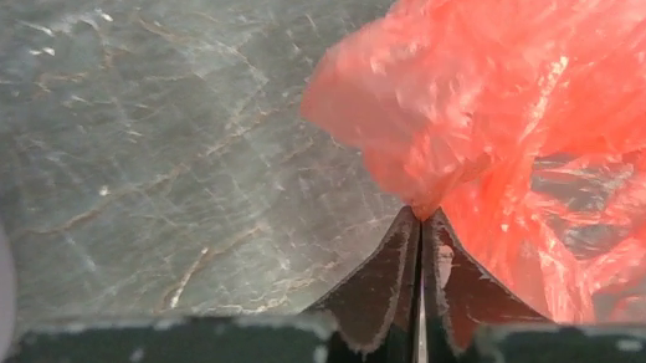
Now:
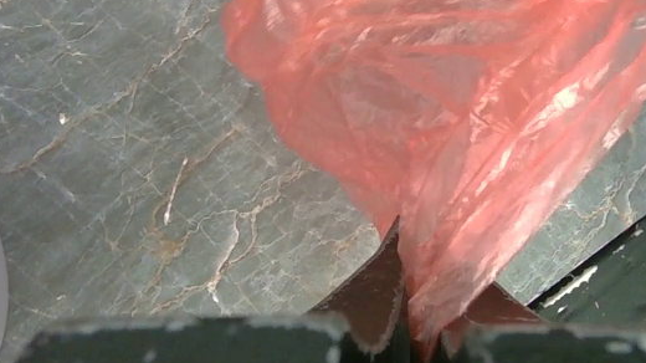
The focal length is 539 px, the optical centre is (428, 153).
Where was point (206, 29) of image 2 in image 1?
[255, 129]
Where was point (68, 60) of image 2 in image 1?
[124, 137]
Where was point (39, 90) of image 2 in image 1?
[90, 160]
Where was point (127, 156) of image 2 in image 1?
[153, 236]
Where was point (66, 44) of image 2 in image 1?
[126, 122]
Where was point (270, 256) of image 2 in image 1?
hidden
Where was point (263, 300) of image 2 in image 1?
out of view
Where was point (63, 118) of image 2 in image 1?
[105, 190]
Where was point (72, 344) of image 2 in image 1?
on the gripper
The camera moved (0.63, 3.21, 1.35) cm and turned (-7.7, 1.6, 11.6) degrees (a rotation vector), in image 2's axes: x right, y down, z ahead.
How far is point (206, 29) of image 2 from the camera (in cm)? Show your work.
Match in image 1: (255, 129)
Lens distortion: small
Corrected for the turn = (255, 129) rotated by (7.7, -1.6, -11.6) degrees = (228, 93)
Parallax in y = 93 - 29 = 64 px
Pixels from centre = 93 - 153 = -60 px
Depth = (focal length * move down - pixels from centre * move ahead) / parallax = (539 * 3.21 - (-60) * 1.35) / 64 = (1730.19 - (-81)) / 64 = 1811.19 / 64 = 28.3 cm
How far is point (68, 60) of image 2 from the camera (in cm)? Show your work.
Match in image 1: (124, 137)
Lens distortion: small
Corrected for the turn = (124, 137) rotated by (7.7, -1.6, -11.6) degrees = (98, 128)
Parallax in y = 128 - 60 = 68 px
Pixels from centre = 128 - 153 = -25 px
Depth = (focal length * move down - pixels from centre * move ahead) / parallax = (539 * 3.21 - (-25) * 1.35) / 68 = (1730.19 - (-33.75)) / 68 = 1763.94 / 68 = 25.9 cm
